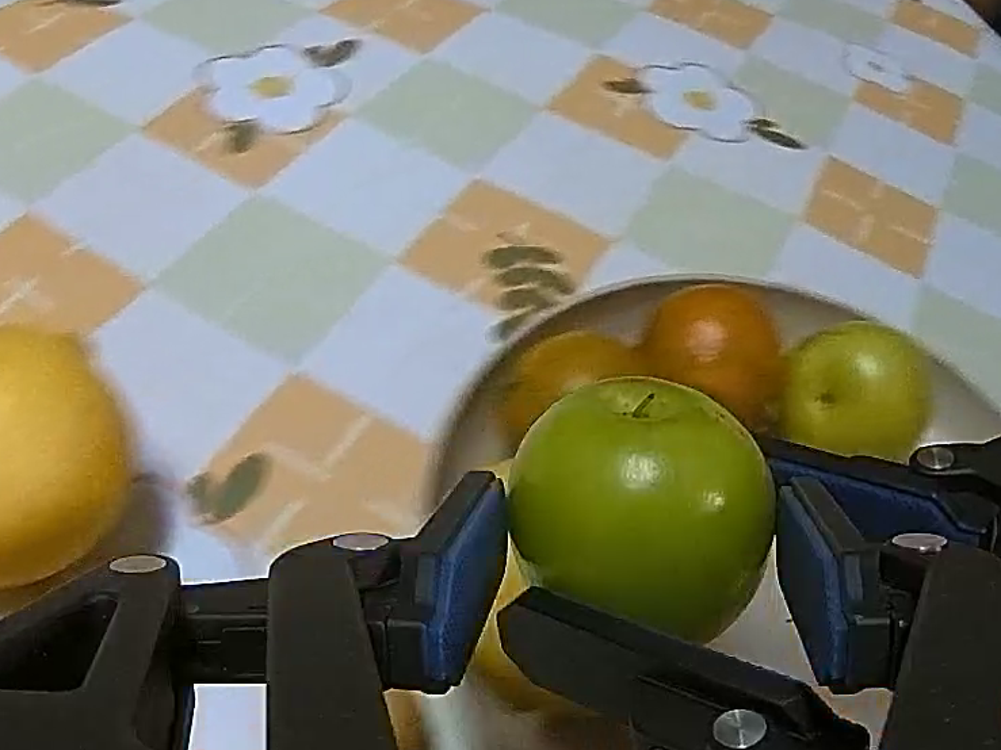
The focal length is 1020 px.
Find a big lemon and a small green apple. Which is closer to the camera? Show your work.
Big lemon: at (14, 455), depth ≈ 18.1 cm
Small green apple: at (858, 387), depth ≈ 27.7 cm
Depths: 18.1 < 27.7
Closer: big lemon
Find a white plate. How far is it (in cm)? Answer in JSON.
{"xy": [467, 414], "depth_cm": 25.3}
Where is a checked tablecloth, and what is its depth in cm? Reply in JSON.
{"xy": [336, 211], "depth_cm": 32.6}
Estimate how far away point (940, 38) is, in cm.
55.7
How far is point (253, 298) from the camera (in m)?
0.290
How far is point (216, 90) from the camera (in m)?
0.352
